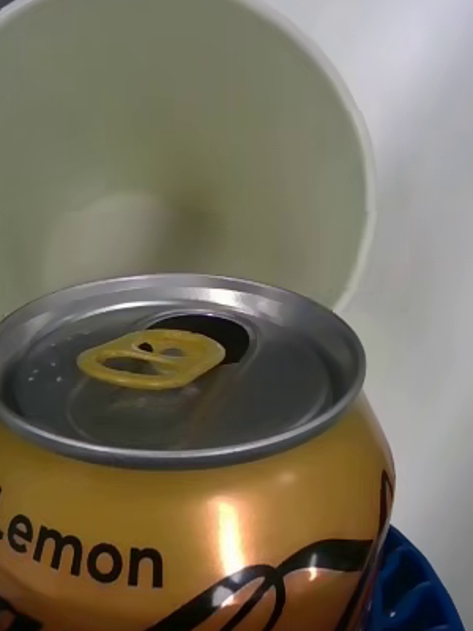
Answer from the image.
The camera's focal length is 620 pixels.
The depth at the point at (413, 462) is 521 mm.
In the real scene, the point at (331, 180) and the point at (385, 417) are separated by 265 mm, point to point.
Looking at the point at (385, 417) and the point at (331, 180), the one further back is the point at (385, 417).
The point at (24, 160) has a depth from the camera of 364 mm.
The estimated depth of the point at (122, 43) from the camera is 324 mm.
The camera is separated from the point at (218, 74) by 343 mm.
